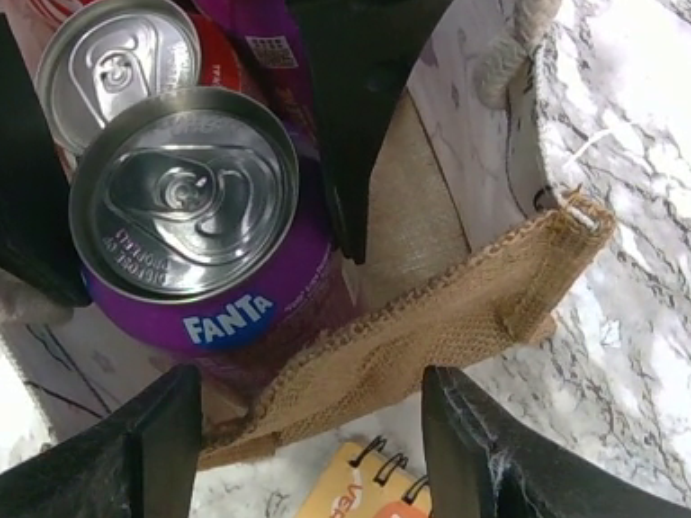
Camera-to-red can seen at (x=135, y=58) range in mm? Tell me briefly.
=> I'd say 212 millimetres.
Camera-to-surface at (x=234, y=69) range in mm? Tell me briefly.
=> I'd say 219 millimetres.
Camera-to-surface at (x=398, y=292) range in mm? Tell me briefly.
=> I'd say 298 millimetres.
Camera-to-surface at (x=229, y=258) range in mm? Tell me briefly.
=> I'd say 154 millimetres.
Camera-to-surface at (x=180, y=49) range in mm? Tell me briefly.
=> I'd say 211 millimetres.
